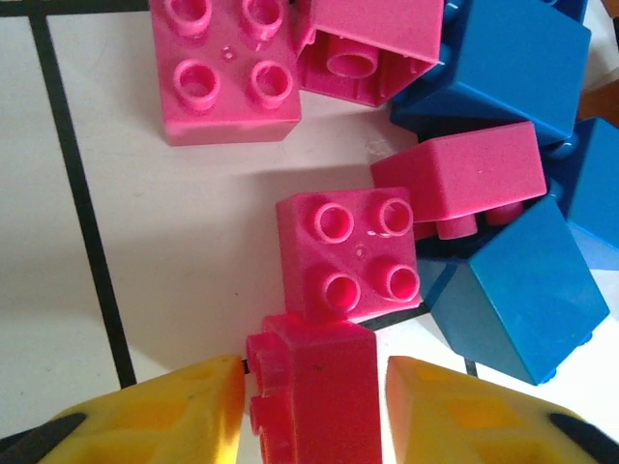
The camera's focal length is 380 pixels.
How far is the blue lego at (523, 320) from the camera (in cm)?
9.6
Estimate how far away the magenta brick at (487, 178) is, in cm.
9.6
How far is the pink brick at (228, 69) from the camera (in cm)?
8.4
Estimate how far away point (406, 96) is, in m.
0.109
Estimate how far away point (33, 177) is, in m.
0.090
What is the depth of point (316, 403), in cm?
7.6
